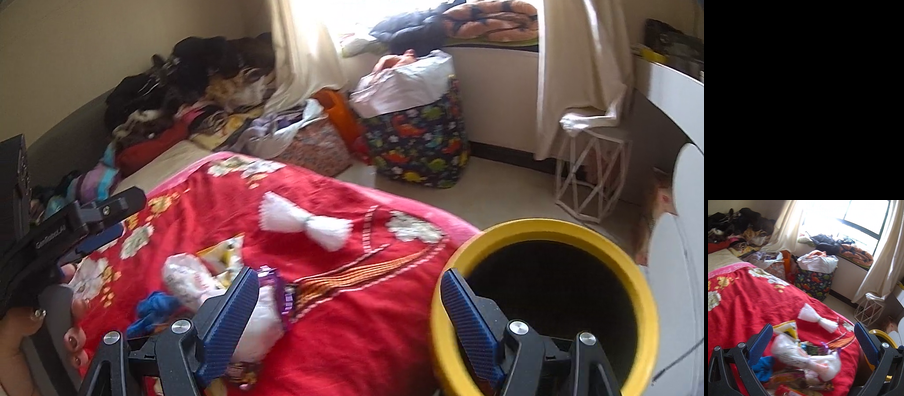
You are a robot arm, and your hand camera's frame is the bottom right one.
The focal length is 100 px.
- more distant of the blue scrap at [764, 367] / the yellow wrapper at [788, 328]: The yellow wrapper
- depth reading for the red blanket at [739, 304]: 29.4 cm
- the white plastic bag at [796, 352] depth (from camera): 18.0 cm
